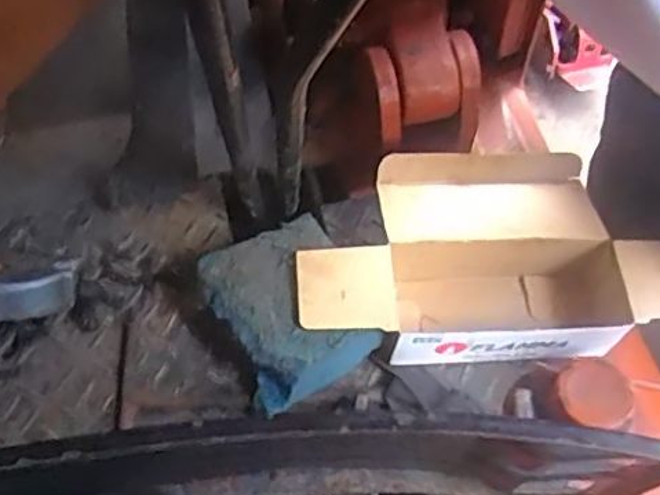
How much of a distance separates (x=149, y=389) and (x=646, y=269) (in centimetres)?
39.2

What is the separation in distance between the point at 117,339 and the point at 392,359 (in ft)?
0.729

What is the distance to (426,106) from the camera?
64.7 cm

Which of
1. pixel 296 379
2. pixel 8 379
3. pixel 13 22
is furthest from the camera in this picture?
pixel 8 379

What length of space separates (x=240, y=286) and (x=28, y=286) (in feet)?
0.512

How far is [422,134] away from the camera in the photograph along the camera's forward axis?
659mm

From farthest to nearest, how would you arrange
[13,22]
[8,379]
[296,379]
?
[8,379] > [296,379] > [13,22]

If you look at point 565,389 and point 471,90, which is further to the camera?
point 471,90

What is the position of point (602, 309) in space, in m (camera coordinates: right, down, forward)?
(0.213, 0.048, 0.610)

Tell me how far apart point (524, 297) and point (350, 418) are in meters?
0.329

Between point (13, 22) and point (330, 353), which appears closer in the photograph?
point (13, 22)

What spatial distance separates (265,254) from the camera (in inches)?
23.41

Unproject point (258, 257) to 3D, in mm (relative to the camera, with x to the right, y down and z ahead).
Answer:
(-54, 7, 592)

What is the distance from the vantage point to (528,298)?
646mm

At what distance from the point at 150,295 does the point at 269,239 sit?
12.3 cm

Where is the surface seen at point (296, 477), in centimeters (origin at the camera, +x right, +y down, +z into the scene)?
(-2.4, 16.8, 57.4)

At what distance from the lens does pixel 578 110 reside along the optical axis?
168.8 centimetres

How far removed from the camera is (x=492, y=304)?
66.2 cm

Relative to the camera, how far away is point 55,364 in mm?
623

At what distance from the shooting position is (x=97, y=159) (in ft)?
2.371

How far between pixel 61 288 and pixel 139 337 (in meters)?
0.079

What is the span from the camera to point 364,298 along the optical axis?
1.862ft

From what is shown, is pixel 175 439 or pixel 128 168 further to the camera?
pixel 128 168
